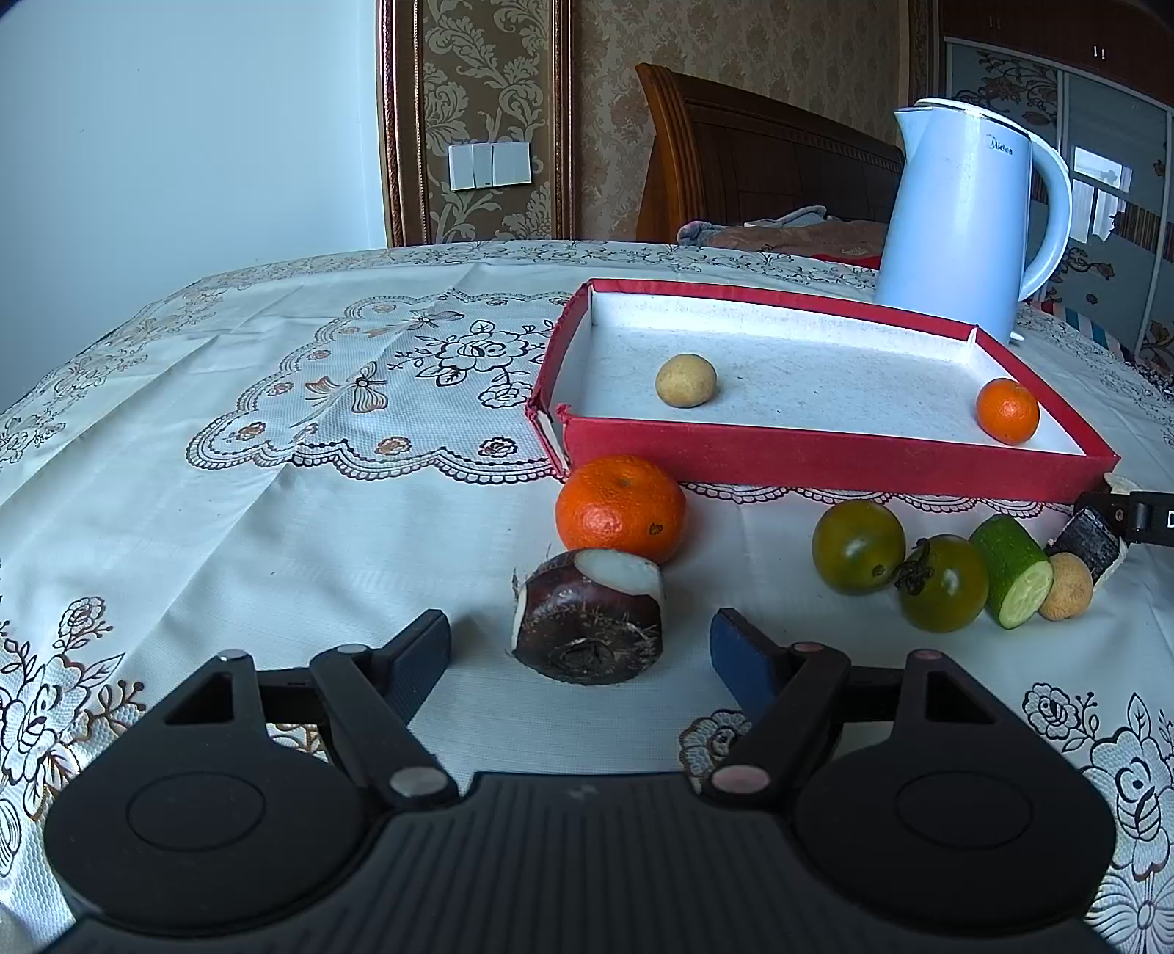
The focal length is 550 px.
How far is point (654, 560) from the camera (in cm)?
18.0
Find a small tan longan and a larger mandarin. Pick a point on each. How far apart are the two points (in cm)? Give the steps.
Small tan longan: pixel (684, 380), depth ≈ 26.9 cm
Larger mandarin: pixel (621, 508), depth ≈ 17.5 cm
Gap in the image plane ≈ 7.2 cm
Depth gap = 26.9 - 17.5 = 9.4 cm
Total distance = √(gap in the image plane² + depth gap²) = √(7.2² + 9.4²) = 11.8 cm
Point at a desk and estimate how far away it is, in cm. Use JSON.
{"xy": [294, 456], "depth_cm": 24.2}
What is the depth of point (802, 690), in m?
0.081
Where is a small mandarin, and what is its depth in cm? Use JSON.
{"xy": [1007, 412], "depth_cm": 24.8}
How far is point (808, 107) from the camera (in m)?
1.475
